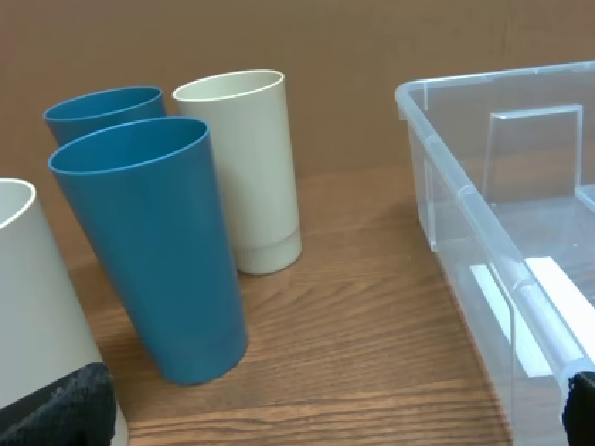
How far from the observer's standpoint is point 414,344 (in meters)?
0.324

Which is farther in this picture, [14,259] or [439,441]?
[439,441]

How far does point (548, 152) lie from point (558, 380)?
366mm

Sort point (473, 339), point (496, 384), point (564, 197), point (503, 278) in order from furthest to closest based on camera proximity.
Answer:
point (564, 197), point (473, 339), point (496, 384), point (503, 278)

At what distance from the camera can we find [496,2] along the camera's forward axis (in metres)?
0.510

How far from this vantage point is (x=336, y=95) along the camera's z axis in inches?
22.56

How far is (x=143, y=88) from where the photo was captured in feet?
1.325

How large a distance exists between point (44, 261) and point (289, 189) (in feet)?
0.717

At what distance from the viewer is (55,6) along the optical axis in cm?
54.0

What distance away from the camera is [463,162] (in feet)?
1.449

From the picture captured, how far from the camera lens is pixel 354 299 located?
0.378 meters

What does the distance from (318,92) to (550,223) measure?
311 millimetres

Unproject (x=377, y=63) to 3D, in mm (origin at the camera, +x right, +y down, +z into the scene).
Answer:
(98, -194, 552)

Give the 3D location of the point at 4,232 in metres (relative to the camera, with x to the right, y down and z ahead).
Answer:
(-0.119, 0.004, 0.200)

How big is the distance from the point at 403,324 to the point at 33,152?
1.753ft

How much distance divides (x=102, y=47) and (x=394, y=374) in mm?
492

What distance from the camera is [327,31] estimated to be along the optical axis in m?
0.536

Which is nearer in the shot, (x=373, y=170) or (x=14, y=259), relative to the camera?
(x=14, y=259)

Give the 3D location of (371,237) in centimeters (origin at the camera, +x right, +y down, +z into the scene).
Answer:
(7.5, 1.4, 45.8)

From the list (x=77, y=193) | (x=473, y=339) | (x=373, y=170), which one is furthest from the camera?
(x=373, y=170)

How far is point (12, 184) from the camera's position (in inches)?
9.58

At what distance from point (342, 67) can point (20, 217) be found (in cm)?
43.1

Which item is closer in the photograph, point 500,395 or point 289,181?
point 500,395
